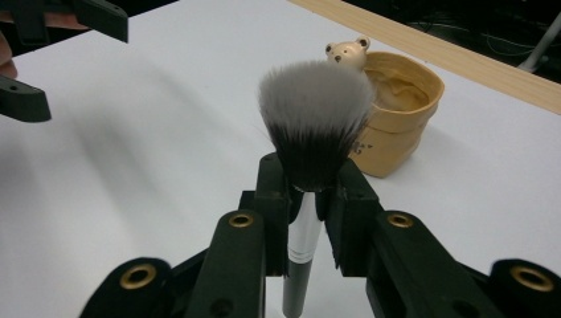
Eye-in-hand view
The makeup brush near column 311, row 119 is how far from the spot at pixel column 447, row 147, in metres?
My estimate is 0.241 metres.
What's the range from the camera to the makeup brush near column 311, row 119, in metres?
Maybe 0.073 metres.
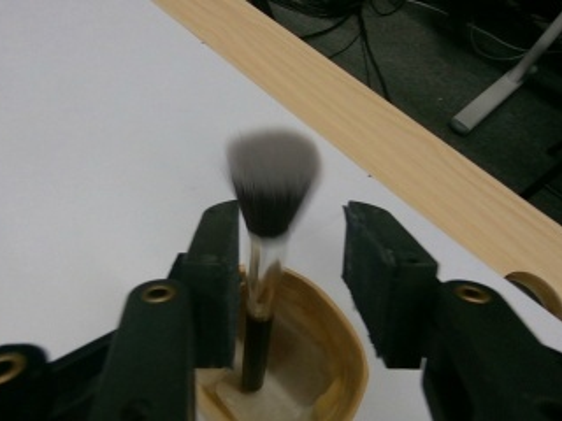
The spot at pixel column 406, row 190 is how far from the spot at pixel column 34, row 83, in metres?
My estimate is 0.310 metres.
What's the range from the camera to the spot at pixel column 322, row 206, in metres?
Maybe 0.275 metres.
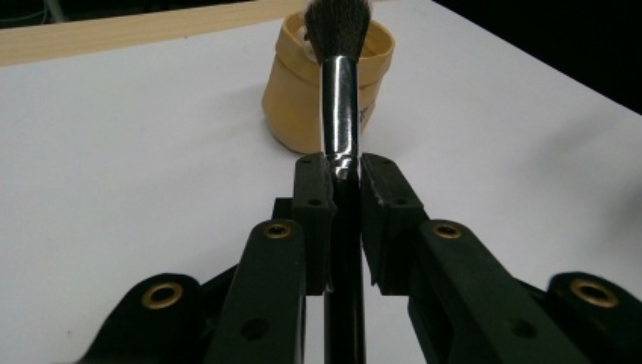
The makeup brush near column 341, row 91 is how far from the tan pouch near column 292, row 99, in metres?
My estimate is 0.115 metres.
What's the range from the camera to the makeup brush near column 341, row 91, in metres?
Maybe 0.103 metres.
